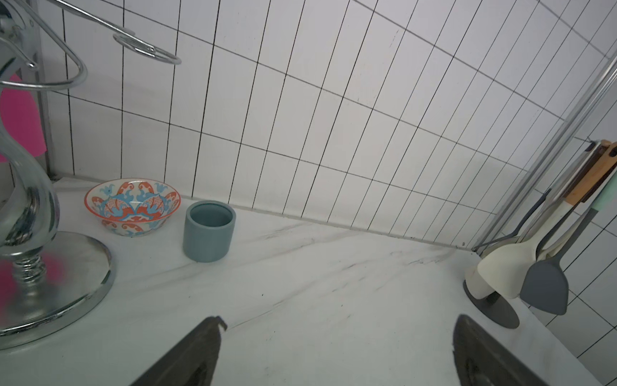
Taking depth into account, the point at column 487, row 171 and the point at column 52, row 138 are 103 centimeters apart.
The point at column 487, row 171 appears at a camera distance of 70 centimeters.
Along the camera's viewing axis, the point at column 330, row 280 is 48 centimeters out.
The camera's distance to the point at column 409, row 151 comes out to 62 centimeters.
